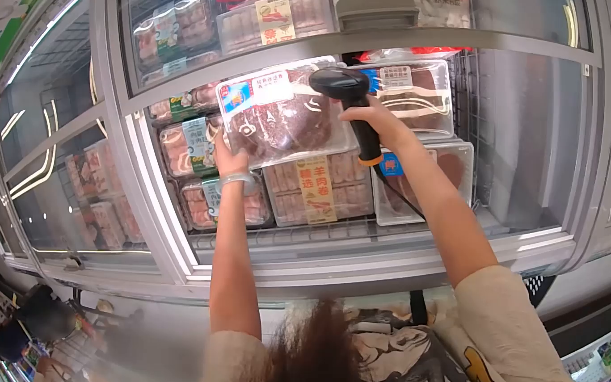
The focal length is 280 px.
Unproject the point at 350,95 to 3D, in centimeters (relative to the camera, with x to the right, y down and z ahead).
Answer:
(6.2, -13.7, 37.1)

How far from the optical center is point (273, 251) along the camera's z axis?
625 mm

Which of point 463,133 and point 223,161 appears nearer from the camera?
point 223,161

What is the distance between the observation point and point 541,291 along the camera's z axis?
2.518ft

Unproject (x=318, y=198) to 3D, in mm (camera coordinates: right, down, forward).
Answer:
(29, 17, 634)

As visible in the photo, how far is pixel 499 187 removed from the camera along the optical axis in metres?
0.513

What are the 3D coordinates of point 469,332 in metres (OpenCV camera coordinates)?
(0.173, 0.152, 0.227)

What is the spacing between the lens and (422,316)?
0.364 metres

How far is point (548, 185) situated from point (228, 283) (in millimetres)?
543

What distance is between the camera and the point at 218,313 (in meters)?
0.319

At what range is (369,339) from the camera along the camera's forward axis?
1.011ft

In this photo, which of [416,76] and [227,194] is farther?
[416,76]

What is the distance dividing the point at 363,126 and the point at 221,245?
0.267 m

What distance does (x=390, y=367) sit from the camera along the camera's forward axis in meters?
0.230

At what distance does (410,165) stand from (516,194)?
1.062 feet

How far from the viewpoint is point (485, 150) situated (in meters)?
0.566

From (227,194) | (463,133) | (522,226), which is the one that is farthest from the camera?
(463,133)

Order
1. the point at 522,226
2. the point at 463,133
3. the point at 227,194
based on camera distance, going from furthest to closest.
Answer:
the point at 463,133 > the point at 522,226 > the point at 227,194

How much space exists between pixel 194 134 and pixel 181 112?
0.065 meters

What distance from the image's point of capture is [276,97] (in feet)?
1.606

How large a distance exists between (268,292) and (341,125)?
319 millimetres

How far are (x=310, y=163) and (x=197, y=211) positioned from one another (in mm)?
342
